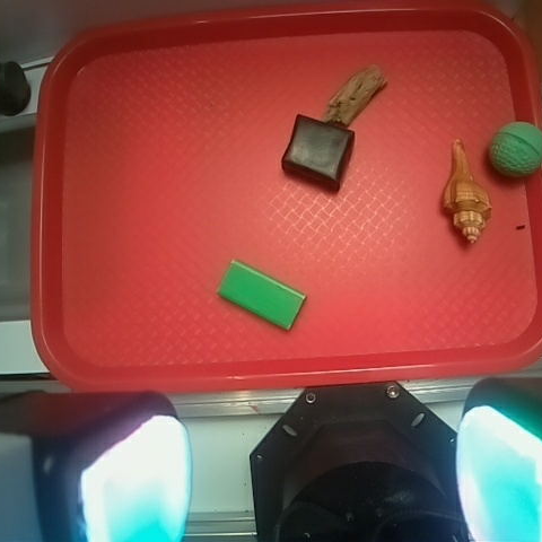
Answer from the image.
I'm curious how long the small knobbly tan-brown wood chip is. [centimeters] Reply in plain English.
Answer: At full length, the small knobbly tan-brown wood chip measures close to 5.6 cm.
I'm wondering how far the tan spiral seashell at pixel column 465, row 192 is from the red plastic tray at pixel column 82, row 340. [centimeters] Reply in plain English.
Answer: The tan spiral seashell lies at a distance from the red plastic tray of about 31.7 cm.
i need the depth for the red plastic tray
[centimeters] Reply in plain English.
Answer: The red plastic tray has a depth from the camera of 28.9 cm.
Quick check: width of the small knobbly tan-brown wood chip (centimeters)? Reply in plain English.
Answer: A gripper closing on the small knobbly tan-brown wood chip needs an opening of about 2.4 cm.
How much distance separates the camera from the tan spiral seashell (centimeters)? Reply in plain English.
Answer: The picture puts the tan spiral seashell at a depth of 27.0 cm.
